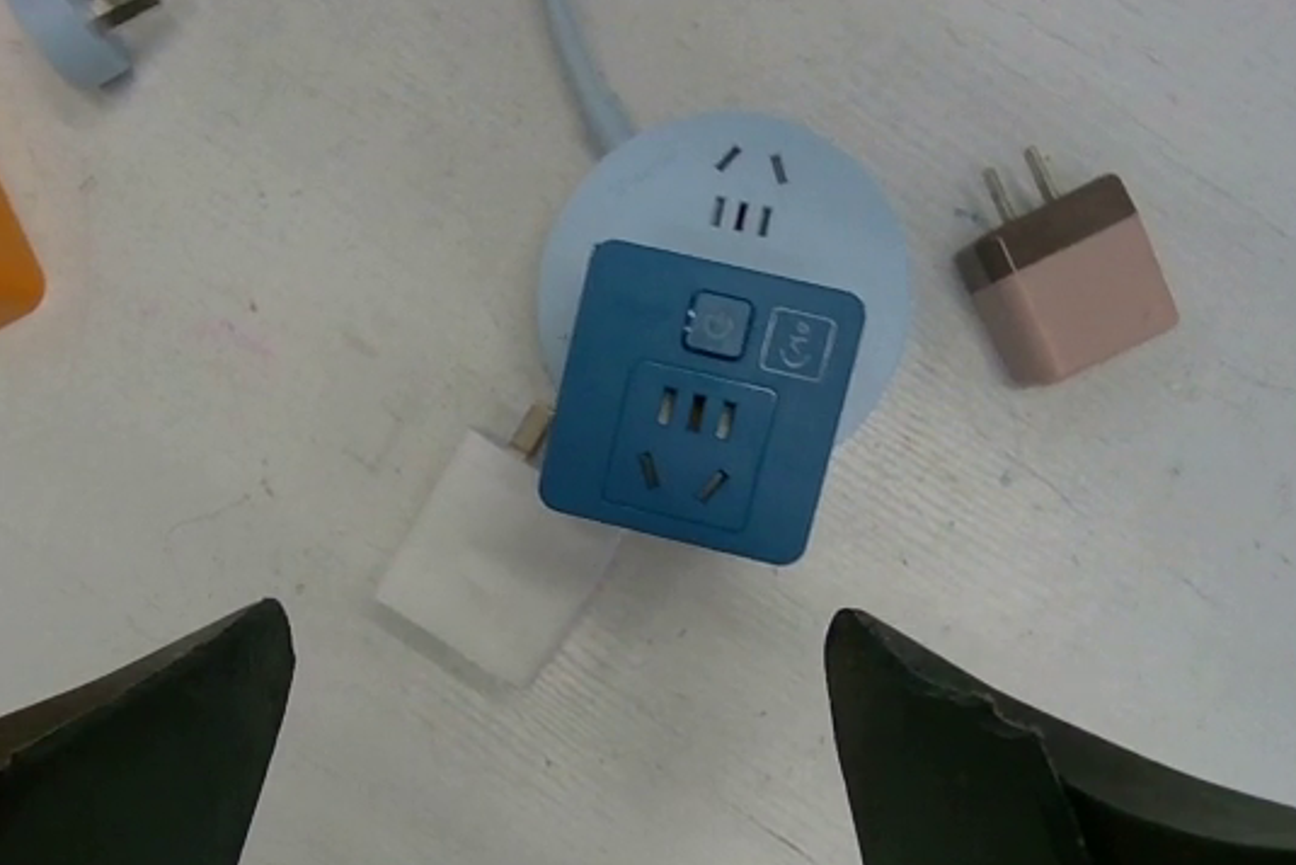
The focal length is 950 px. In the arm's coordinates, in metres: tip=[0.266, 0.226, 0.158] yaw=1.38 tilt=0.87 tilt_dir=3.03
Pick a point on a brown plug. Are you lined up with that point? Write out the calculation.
Brown plug: at (1067, 284)
Where the gripper would land if it went straight down: (618, 568)
Offset right in the image ≈ 0.119 m
Offset up in the image ≈ 0.078 m
Image right, in the arm's axes = (cos(yaw), sin(yaw)) = (cos(1.38), sin(1.38)) = (0.190, 0.982)
Image up, in the arm's axes = (-sin(yaw), cos(yaw)) = (-0.982, 0.190)
Move = offset right × image right + offset up × image up = 0.119 × (0.190, 0.982) + 0.078 × (-0.982, 0.190) = (-0.054, 0.132) m
Goal = tip + move = (0.266, 0.226) + (-0.054, 0.132) = (0.212, 0.358) m
Length of the move = √((-0.054)² + 0.132²) = 0.143 m
Lined up (within 0.02 m)? 0.143 ≥ 0.02, so no
